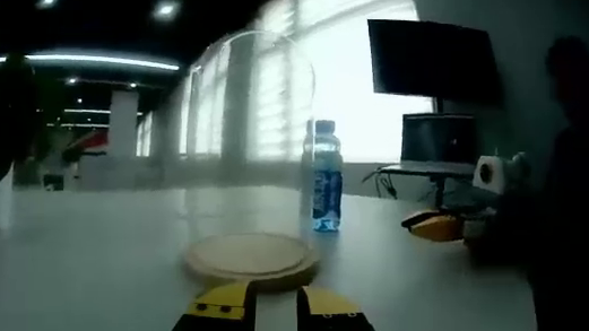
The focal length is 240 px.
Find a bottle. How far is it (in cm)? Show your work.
Position in the image: (328, 148)
Edges: (326, 231), (328, 120)
Span in pixels = sqrt((328 - 326)^2 + (231 - 120)^2) = 111 px
Physical span ≈ 21.6 cm
Depth = focal length * physical span / span in pixels = 240 * 21.6 / 111 = 46.7 cm
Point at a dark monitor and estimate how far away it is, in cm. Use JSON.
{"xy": [433, 137], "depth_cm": 94.9}
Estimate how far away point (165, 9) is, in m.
2.105
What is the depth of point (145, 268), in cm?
25.6
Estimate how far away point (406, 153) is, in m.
1.050
